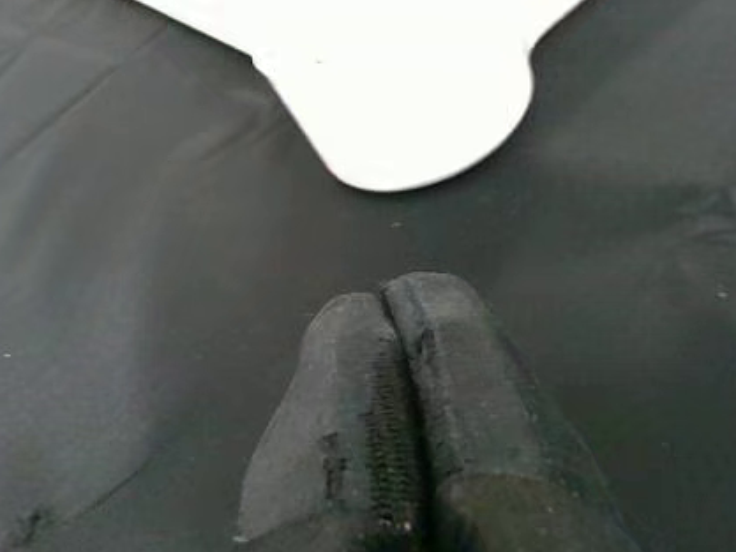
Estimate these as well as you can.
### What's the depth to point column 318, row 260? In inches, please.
Point column 318, row 260 sits about 7.1 in away.

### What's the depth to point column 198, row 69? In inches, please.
Point column 198, row 69 sits about 10.5 in away.

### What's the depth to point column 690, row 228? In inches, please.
Point column 690, row 228 sits about 5.8 in away.

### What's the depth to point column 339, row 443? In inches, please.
Point column 339, row 443 sits about 2.5 in away.

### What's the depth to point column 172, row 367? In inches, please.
Point column 172, row 367 sits about 7.1 in away.

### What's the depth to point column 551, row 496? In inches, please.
Point column 551, row 496 sits about 2.3 in away.

